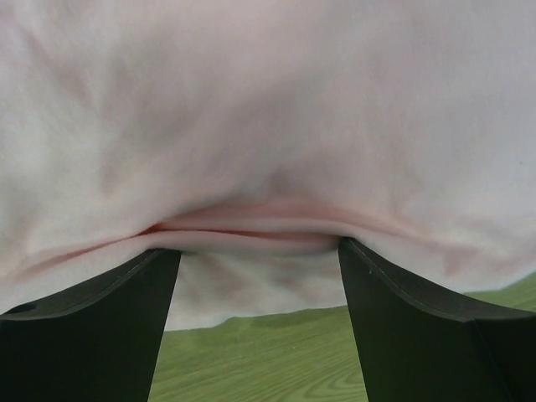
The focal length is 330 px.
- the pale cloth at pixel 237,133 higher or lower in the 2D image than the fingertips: higher
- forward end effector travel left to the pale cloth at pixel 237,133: 25 millimeters
